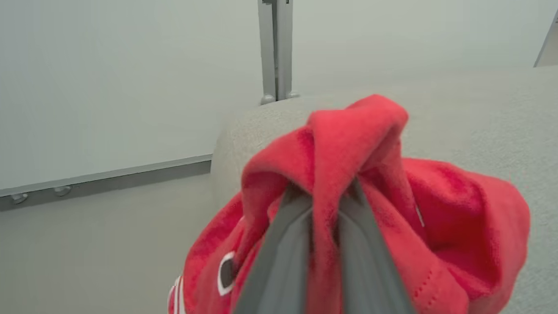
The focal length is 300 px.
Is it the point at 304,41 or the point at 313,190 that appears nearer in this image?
the point at 313,190

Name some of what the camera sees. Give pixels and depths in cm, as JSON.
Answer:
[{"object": "grey metal post", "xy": [286, 22], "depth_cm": 70.5}]

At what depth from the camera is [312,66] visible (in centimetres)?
78.3

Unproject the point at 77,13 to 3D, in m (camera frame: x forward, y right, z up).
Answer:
(0.598, -0.394, 0.281)

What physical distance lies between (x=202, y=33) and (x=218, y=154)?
34.1 cm

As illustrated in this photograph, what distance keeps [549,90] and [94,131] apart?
972 millimetres

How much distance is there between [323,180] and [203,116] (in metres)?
0.75

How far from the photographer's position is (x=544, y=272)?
0.755ft

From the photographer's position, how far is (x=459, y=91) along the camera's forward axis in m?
0.50

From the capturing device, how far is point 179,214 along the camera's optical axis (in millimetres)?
791

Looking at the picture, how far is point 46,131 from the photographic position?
2.352 ft

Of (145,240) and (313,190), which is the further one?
(145,240)

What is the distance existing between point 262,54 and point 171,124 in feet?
0.94

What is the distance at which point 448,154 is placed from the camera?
13.87 inches

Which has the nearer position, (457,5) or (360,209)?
(360,209)

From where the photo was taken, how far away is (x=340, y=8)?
0.70 metres

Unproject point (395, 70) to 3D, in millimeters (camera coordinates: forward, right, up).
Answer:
(841, 346, 256)

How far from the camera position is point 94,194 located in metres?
0.87
